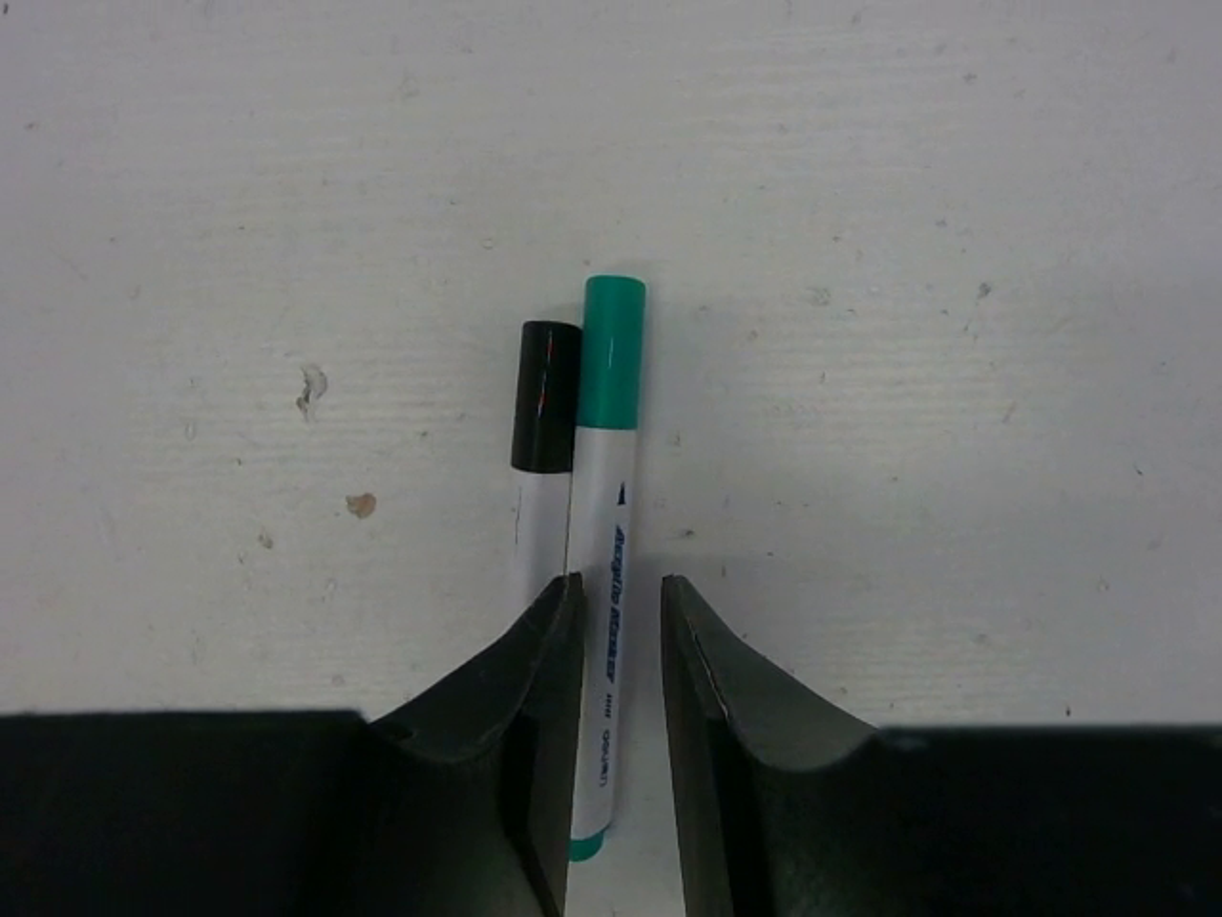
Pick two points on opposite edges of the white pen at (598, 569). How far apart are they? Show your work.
Actual size ≈ 12.5 cm
Edge pixels: (585, 859), (613, 277)
Size in the image = √((613 − 585)² + (859 − 277)²) = 583 px
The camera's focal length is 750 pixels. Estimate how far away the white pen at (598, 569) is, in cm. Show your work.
Depth = focal length × actual size ÷ size in the image = 750 × 12.5 ÷ 583 = 16.1 cm
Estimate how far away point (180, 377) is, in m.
0.165
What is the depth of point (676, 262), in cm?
15.7
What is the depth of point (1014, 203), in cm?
15.1
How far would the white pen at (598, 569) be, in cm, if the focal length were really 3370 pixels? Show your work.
Depth = focal length × actual size ÷ size in the image = 3370 × 12.5 ÷ 583 = 72.3 cm
